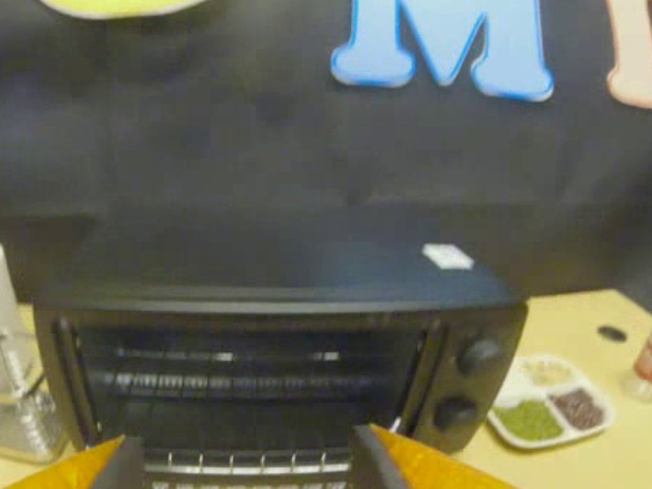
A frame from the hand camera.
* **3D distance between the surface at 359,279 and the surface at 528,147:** 46.3cm
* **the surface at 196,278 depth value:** 30.8cm
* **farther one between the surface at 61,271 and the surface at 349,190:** the surface at 349,190
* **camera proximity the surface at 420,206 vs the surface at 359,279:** the surface at 359,279
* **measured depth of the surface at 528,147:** 63.7cm
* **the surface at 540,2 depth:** 56.5cm
